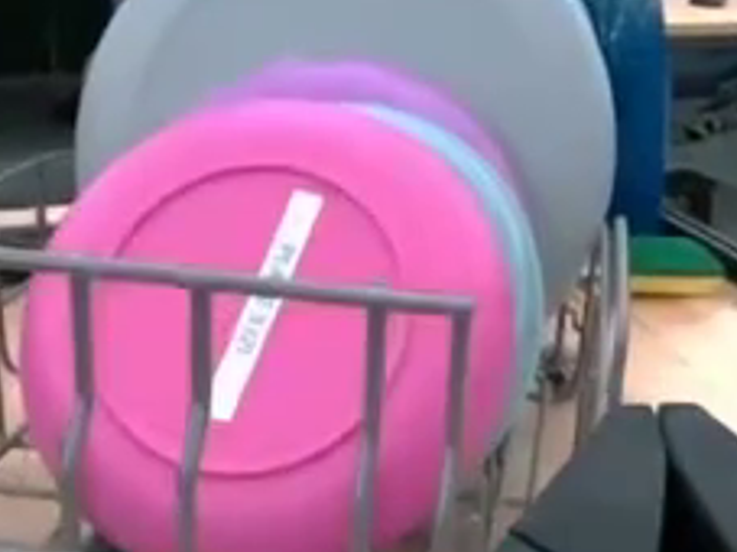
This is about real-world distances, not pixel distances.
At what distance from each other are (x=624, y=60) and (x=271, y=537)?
1.334ft

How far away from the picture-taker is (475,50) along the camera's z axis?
0.49m

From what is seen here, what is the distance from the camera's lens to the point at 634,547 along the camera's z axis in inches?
2.73

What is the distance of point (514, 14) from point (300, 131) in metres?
0.14

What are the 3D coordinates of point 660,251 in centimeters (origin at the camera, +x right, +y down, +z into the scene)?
(21.2, -1.8, 73.6)

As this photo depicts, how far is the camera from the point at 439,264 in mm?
395

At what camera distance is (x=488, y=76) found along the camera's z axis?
0.49m

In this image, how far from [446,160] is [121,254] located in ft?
0.43

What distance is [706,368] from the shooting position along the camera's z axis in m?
0.59

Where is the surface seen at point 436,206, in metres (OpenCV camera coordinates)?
(0.028, -0.027, 0.405)

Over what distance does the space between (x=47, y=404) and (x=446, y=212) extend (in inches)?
6.37

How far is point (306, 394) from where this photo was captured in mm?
389

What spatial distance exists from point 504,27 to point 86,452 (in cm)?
26.4

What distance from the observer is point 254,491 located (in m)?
0.38

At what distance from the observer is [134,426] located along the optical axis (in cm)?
39.5

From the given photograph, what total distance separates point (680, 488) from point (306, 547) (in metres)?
0.31

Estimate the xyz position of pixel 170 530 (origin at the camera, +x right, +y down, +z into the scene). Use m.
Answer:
(-0.067, 0.090, 0.388)

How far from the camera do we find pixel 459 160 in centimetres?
43.1

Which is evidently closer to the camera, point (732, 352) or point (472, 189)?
point (472, 189)
